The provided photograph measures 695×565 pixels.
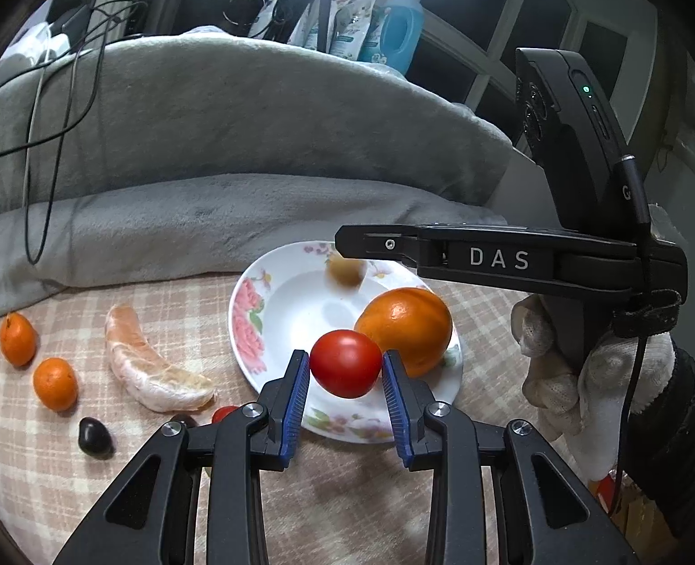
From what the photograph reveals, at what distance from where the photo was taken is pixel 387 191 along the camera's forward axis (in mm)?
291

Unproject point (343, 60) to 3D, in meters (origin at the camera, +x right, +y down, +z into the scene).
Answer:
(-0.003, -0.201, 0.192)

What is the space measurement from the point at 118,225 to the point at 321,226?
186mm

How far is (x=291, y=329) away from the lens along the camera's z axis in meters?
0.202

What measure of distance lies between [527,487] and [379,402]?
139mm

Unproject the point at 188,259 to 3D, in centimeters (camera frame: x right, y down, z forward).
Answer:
(-13.1, -1.9, 20.1)

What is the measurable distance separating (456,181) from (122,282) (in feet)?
1.359

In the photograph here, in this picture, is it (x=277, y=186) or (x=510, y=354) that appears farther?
(x=510, y=354)

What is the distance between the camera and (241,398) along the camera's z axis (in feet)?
0.524

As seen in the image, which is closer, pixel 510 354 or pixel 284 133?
pixel 284 133

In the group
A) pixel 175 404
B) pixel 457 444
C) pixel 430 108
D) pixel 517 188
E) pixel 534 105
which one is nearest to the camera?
pixel 457 444

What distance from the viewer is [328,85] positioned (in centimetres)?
20.0

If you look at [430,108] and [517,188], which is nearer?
[430,108]

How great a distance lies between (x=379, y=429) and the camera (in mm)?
142

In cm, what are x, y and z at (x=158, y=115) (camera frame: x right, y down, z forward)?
(-14.9, -13.3, 15.0)

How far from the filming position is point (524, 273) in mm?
71

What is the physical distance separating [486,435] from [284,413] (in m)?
0.063

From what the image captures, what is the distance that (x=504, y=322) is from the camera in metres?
0.310

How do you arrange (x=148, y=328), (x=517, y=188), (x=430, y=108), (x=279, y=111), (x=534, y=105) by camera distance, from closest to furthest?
1. (x=534, y=105)
2. (x=148, y=328)
3. (x=279, y=111)
4. (x=430, y=108)
5. (x=517, y=188)

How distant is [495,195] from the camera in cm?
41.5

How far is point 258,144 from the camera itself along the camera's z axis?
0.215 metres

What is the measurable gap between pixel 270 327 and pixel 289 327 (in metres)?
0.018

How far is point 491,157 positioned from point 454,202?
99mm
